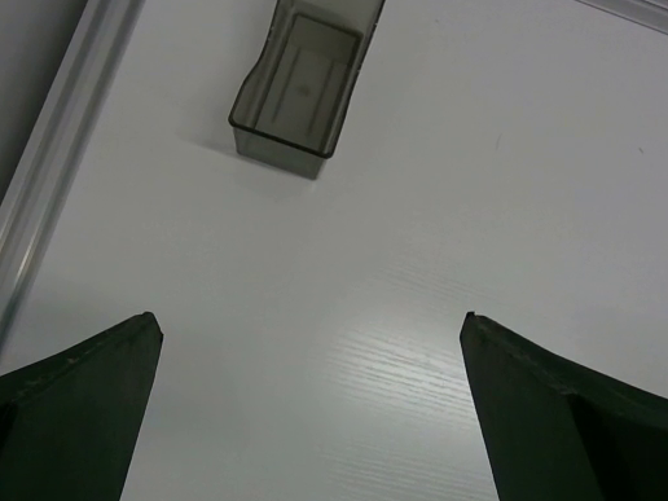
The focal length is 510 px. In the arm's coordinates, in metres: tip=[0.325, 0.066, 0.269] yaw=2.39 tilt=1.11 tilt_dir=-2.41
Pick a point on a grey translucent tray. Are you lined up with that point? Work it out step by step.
Grey translucent tray: pixel (306, 75)
Spot straight below the gripper: (270, 361)
Gap right in the picture ≈ 0.027 m
Gap up in the picture ≈ 0.244 m
Picture right, in the arm's axes = (cos(yaw), sin(yaw)) = (cos(2.39), sin(2.39)) = (-0.731, 0.683)
Picture up, in the arm's axes = (-sin(yaw), cos(yaw)) = (-0.683, -0.731)
Move = gap right × picture right + gap up × picture up = 0.027 × (-0.731, 0.683) + 0.244 × (-0.683, -0.731) = (-0.186, -0.160) m
Goal = tip + move = (0.325, 0.066) + (-0.186, -0.160) = (0.139, -0.094) m
Distance to move = √((-0.186)² + (-0.160)²) = 0.245 m
Lined up (within 0.02 m)? 0.245 ≥ 0.02, so no
